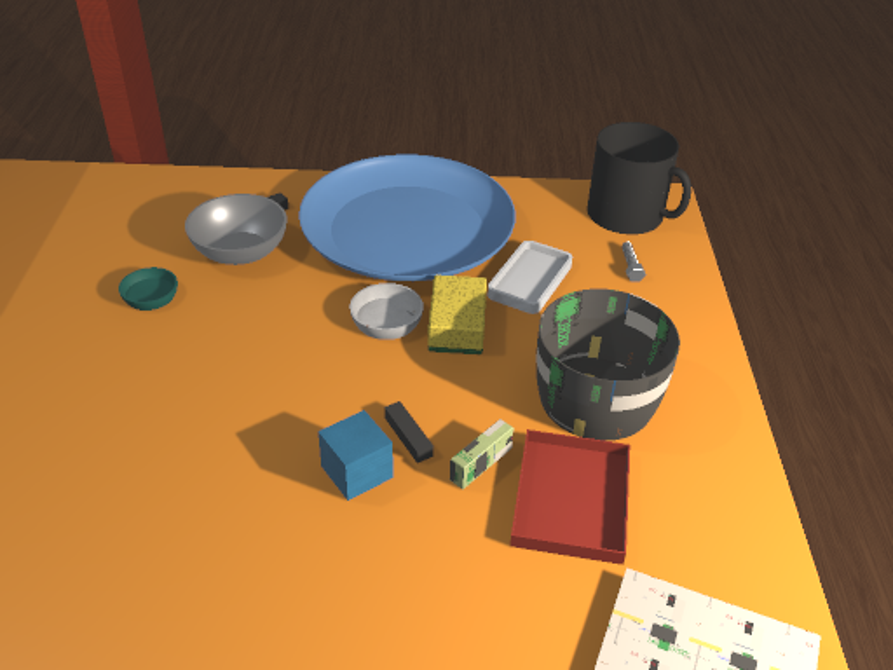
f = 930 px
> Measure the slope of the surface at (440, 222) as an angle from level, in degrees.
0°.
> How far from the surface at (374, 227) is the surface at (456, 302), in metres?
0.199 metres.
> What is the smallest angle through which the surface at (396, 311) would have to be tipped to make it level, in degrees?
0°.
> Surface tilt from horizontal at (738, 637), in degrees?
0°.
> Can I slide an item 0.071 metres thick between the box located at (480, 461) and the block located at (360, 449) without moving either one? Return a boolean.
False
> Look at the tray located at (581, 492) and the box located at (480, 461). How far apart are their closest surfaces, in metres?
0.012 metres.
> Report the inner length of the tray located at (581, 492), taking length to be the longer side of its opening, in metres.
0.116 metres.
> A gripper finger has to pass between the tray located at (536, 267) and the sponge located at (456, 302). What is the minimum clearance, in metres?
0.009 metres.
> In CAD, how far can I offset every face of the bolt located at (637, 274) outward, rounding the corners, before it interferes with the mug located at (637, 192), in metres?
0.035 metres.
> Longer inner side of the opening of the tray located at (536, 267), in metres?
0.098 metres.
